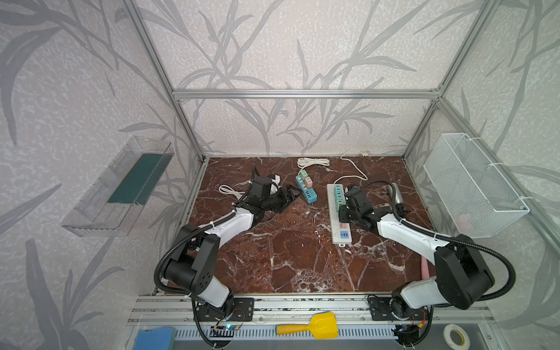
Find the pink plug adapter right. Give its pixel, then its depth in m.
(308, 182), 1.036 m
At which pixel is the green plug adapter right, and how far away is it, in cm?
(304, 174), 106.4 cm
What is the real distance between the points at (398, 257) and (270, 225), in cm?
55.6
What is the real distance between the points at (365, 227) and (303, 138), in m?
0.68
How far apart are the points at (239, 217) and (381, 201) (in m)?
0.74
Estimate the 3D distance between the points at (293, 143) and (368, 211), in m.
0.65
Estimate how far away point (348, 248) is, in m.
0.91
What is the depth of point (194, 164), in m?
1.23
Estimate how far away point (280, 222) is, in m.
0.98
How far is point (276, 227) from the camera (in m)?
0.97
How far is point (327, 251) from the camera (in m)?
0.90
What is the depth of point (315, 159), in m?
1.20
